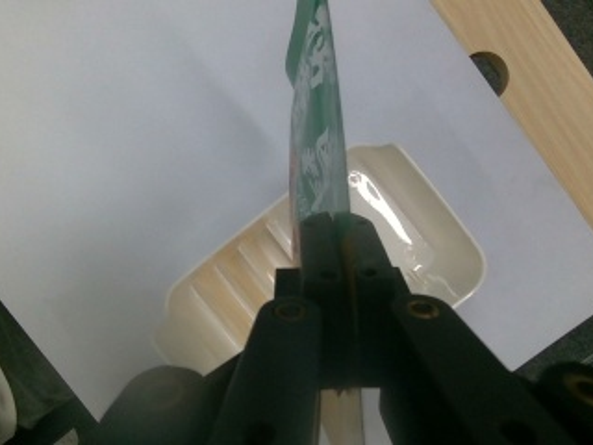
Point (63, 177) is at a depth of 38.3 cm.
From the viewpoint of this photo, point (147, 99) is 37.6 cm away.
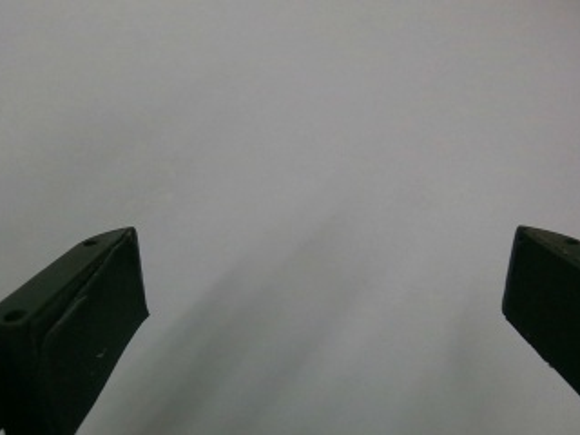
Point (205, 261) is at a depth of 14.5 cm.
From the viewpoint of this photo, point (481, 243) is 16.9 cm away.
